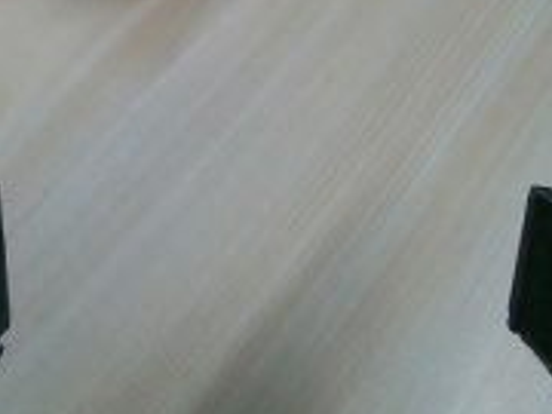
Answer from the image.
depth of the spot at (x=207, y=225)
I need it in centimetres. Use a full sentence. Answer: The spot at (x=207, y=225) is at a depth of 15.7 cm.
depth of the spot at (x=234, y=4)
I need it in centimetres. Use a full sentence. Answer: The spot at (x=234, y=4) is at a depth of 18.7 cm.
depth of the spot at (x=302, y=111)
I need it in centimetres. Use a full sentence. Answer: The spot at (x=302, y=111) is at a depth of 17.5 cm.
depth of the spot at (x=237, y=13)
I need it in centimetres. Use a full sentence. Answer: The spot at (x=237, y=13) is at a depth of 18.6 cm.
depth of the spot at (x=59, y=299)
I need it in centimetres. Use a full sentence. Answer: The spot at (x=59, y=299) is at a depth of 14.3 cm.
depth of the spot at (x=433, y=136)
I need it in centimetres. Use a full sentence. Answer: The spot at (x=433, y=136) is at a depth of 18.0 cm.
